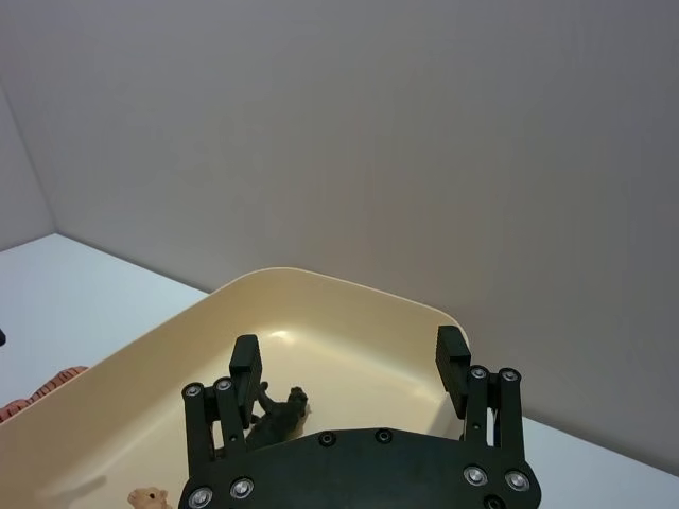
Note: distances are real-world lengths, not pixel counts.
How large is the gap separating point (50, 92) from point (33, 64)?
0.042 m

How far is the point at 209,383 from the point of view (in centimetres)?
40.4

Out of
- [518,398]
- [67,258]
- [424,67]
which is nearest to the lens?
[518,398]

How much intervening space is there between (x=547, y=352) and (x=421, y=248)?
0.129 meters

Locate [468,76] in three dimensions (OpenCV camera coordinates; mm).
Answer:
(85, -116, 270)

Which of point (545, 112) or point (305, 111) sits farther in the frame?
point (305, 111)

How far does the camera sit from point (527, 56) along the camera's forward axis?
0.246m

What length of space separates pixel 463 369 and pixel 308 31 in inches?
10.96

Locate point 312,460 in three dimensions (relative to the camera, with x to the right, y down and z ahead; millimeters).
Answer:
(-7, 54, 110)

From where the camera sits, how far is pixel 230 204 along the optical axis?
46.4cm

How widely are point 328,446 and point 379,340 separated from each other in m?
0.300

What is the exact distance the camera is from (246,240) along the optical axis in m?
0.478

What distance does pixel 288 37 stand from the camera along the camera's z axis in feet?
1.087

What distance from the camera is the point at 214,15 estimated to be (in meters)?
0.361

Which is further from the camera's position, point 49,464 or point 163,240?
point 163,240

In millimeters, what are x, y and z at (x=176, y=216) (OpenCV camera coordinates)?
(-206, -49, 534)

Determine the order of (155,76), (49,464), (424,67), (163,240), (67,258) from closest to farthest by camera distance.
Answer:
1. (424,67)
2. (49,464)
3. (155,76)
4. (163,240)
5. (67,258)

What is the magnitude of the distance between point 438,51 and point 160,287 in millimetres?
477

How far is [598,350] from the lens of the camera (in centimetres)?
30.3

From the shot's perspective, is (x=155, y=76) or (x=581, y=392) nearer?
(x=581, y=392)

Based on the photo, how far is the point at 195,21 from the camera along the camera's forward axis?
377 millimetres

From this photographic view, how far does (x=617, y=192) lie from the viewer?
25.2cm

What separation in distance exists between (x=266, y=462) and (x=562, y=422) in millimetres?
327
